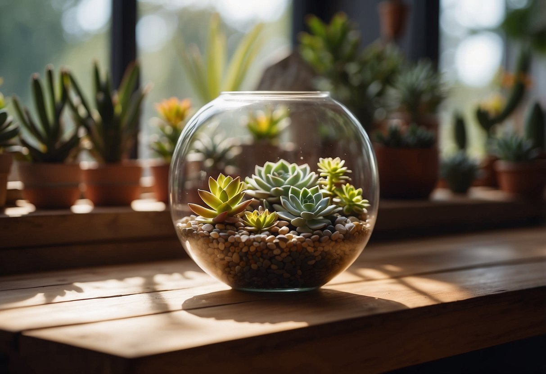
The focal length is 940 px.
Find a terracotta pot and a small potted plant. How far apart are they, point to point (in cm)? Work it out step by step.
Terracotta pot: pixel (51, 184), depth ≈ 131.9 cm
Small potted plant: pixel (49, 145), depth ≈ 132.6 cm
Difference across the image ≈ 5.4 cm
Depth difference = 132.6 − 131.9 = 0.7 cm
Distance = √(difference across the image² + depth difference²) = √(5.4² + 0.7²) = 5.4 cm
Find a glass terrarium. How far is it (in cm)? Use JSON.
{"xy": [274, 189], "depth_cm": 109.3}
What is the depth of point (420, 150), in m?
1.649
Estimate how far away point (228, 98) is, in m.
1.131
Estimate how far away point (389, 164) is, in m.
1.659
